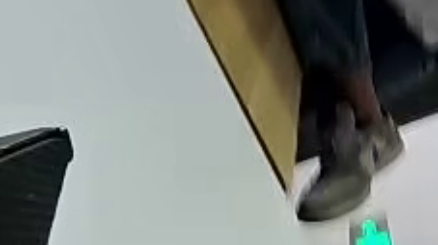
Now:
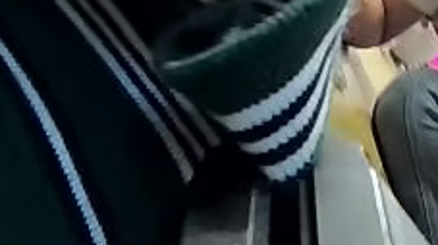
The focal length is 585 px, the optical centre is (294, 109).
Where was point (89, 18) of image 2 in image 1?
out of view
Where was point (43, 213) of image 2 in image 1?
out of view
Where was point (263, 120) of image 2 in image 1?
out of view
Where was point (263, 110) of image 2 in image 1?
out of view
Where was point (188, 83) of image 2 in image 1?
out of view
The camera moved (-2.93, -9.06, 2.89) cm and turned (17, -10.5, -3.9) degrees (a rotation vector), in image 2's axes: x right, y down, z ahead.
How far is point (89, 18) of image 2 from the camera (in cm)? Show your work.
Same point in image 1: out of view, so can't triangulate
Estimated depth ≈ 9.2 cm
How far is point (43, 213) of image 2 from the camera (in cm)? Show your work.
Same point in image 1: out of view, so can't triangulate
Estimated depth ≈ 8.8 cm
